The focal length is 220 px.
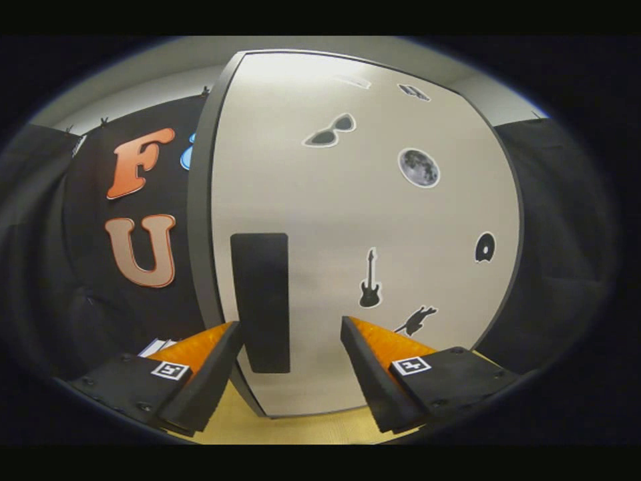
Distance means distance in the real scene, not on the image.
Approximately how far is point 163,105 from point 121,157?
1.057 feet

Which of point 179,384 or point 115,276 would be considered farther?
point 115,276

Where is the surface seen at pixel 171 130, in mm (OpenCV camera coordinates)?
(-560, -513, 604)

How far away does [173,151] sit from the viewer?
614 millimetres

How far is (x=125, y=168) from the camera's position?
56.0 centimetres

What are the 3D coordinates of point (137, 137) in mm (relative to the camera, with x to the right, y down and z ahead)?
(-728, -513, 566)

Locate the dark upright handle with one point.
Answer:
(260, 302)

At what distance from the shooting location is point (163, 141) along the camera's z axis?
59.9cm

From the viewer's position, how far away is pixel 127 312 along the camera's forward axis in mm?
563

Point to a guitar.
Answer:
(367, 286)

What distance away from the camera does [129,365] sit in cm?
5.2

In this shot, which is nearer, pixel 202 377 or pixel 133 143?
pixel 202 377

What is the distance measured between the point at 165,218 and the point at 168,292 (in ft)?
0.997

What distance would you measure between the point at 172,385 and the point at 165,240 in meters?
0.735

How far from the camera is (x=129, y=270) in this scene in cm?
57.3

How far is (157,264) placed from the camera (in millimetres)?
604

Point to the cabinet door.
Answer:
[365,220]

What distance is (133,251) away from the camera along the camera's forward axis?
0.577 m

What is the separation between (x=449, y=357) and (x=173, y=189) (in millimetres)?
833

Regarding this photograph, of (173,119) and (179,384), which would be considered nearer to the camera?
(179,384)

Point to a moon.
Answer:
(418, 167)
